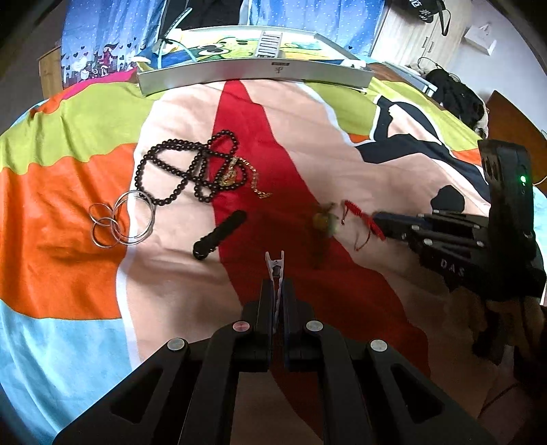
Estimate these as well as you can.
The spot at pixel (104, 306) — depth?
Approximately 98 millimetres.
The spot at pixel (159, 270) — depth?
Approximately 133 millimetres.
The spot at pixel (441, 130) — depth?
Approximately 334 millimetres.
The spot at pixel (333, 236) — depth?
Approximately 194 millimetres.
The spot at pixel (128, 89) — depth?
Approximately 194 millimetres.
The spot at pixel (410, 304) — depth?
Approximately 138 millimetres.
